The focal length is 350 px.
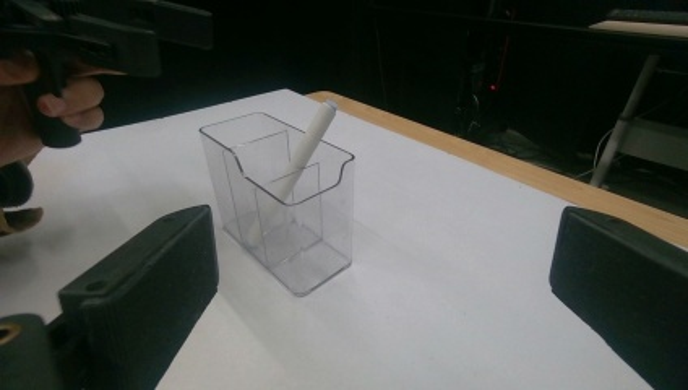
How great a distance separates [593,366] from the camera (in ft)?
0.73

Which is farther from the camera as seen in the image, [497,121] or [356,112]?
[497,121]

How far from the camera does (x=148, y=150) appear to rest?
0.48 metres

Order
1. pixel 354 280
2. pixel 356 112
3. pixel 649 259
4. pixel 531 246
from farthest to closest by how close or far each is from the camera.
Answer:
1. pixel 356 112
2. pixel 531 246
3. pixel 354 280
4. pixel 649 259

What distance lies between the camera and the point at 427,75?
1.53 m

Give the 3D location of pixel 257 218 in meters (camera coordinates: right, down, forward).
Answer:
(-0.064, 0.017, 0.265)

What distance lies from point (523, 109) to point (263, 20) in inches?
63.23

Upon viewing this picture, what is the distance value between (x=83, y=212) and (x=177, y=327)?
36.9 cm

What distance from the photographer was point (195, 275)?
7.8 cm

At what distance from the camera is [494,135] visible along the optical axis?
85.88 inches

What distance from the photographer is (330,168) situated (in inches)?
10.73

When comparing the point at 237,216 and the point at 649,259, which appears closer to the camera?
the point at 649,259

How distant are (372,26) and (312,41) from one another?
1.266 ft

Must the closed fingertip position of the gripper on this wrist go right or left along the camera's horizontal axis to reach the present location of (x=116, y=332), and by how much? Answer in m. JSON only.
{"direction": "left", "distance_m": 0.045}

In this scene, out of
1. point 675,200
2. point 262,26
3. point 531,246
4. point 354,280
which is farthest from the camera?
point 675,200

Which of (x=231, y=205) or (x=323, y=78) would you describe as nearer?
(x=231, y=205)

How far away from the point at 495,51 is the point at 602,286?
2.32 m

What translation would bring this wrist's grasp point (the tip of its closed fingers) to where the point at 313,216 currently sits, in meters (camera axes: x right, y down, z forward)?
(-0.029, 0.006, 0.128)

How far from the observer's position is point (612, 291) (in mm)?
72

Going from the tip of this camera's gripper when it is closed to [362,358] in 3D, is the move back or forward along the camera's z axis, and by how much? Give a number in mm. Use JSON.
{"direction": "forward", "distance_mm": 116}

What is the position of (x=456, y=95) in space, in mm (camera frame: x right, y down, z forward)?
(501, -444, 1543)

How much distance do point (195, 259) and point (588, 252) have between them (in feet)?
0.29

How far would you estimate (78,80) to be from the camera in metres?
0.24

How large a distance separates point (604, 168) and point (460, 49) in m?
0.80

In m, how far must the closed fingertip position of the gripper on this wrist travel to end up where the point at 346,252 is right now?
0.18

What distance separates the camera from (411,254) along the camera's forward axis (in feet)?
1.03

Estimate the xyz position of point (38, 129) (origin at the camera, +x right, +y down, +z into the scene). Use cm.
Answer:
(-22.5, -4.9, 25.8)
